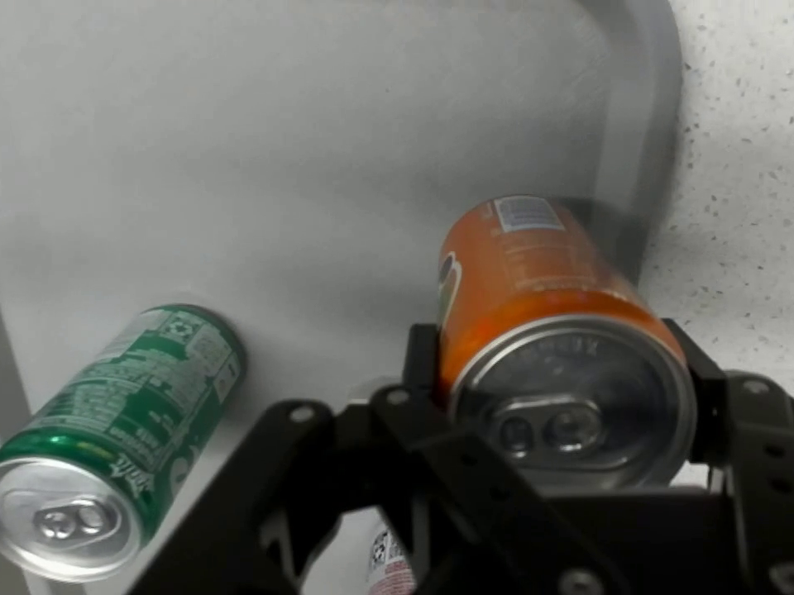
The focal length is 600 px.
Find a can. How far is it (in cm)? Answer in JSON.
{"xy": [81, 480], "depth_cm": 18.8}
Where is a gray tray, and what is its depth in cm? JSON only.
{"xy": [224, 155], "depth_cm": 24.7}
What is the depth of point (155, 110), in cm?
24.1
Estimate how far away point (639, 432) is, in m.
0.14
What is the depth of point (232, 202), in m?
0.26
